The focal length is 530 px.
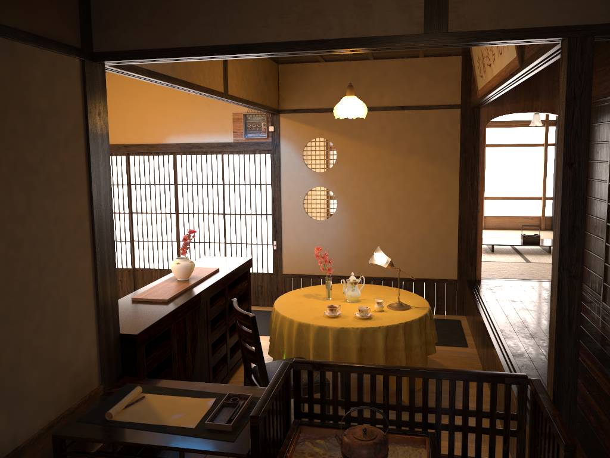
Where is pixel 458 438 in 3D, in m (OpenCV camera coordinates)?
(1.06, 1.55, 3.64)

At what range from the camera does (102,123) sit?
9.13ft

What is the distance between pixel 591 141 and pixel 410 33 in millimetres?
4144

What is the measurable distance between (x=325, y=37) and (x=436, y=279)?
14.6ft

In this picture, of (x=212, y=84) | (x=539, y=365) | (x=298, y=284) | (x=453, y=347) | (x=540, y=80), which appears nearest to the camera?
(x=539, y=365)

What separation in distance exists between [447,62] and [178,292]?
410cm

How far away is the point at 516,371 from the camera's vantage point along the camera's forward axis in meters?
3.67

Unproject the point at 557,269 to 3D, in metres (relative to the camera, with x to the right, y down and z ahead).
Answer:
(1.14, 0.25, 2.38)

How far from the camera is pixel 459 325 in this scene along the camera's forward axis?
597 centimetres

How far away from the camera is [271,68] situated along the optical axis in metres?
6.14

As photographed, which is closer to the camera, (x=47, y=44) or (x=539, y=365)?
(x=47, y=44)

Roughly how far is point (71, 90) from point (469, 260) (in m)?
4.93

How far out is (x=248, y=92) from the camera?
208 inches

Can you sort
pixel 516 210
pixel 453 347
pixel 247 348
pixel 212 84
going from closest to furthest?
pixel 247 348 < pixel 212 84 < pixel 453 347 < pixel 516 210

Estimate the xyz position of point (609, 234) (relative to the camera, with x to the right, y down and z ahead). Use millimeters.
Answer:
(2870, 192, 4974)

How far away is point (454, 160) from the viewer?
20.2 feet

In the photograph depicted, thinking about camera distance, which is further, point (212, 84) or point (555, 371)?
point (212, 84)

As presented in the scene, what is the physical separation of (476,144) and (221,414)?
4677 mm

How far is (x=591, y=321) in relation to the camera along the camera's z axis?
471cm

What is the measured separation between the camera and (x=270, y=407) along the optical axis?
2296 mm

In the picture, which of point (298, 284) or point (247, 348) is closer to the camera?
point (247, 348)

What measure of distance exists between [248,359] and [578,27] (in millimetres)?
2658

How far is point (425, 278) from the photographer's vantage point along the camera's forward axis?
20.9 feet
